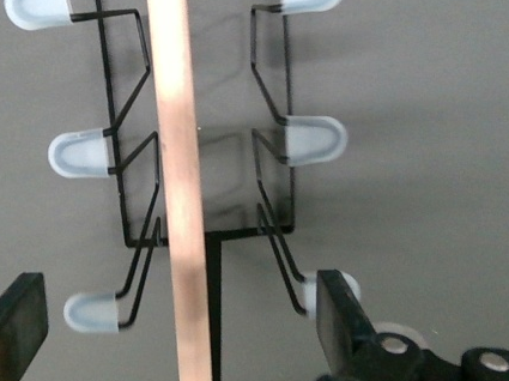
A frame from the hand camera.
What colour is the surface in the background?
The background surface is grey.

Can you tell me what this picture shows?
A black wire rack with pale translucent tips on its prongs sits against a plain backdrop, with a long straight strip running up the middle and dark gripper fingers at the lower corners.

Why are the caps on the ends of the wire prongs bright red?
They aren't red; the caps are a pale, translucent bluish white.

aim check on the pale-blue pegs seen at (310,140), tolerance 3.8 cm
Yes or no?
no

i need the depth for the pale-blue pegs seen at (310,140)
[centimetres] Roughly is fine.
19 cm

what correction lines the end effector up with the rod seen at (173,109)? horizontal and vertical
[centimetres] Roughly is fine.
0 cm to the left; 7 cm up

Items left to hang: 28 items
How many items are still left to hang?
28 items

